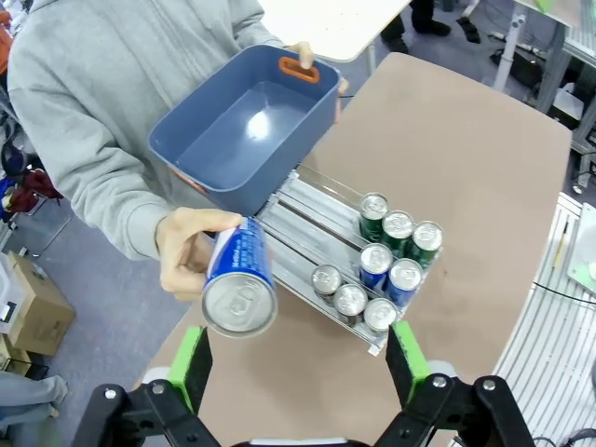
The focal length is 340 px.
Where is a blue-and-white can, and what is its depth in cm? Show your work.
Pixel: (375, 256)
Endpoints: (359, 261), (387, 271)
Span in the image = sqrt((387 - 359)**2 + (271 - 261)**2) = 30 px
True span ~ 4.7 cm
Depth = focal length * true span / span in the image = 340 * 4.7 / 30 = 53.3 cm
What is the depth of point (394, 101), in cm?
82.6
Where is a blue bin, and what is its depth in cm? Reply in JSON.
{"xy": [235, 139], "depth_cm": 54.4}
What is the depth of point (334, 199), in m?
0.730
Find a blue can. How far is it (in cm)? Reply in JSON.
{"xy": [238, 292], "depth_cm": 21.6}
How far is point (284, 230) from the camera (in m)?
0.723
